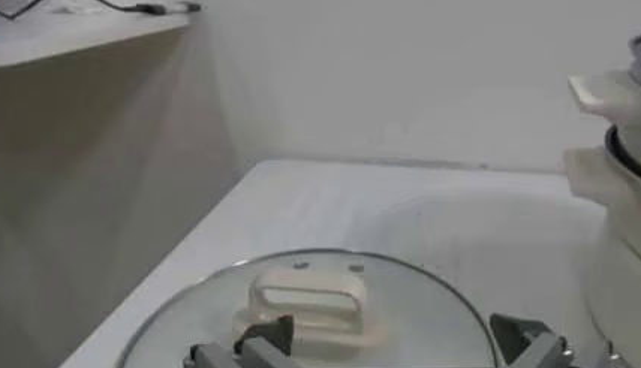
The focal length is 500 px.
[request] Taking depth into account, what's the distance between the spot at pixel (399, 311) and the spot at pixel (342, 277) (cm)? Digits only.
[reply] 9
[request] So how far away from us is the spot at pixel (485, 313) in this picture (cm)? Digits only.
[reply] 41
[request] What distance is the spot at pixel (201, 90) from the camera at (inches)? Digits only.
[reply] 31
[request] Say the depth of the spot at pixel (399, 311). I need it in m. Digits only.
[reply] 0.42
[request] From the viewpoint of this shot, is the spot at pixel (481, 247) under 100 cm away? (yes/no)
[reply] Yes
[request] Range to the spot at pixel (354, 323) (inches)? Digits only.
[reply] 14
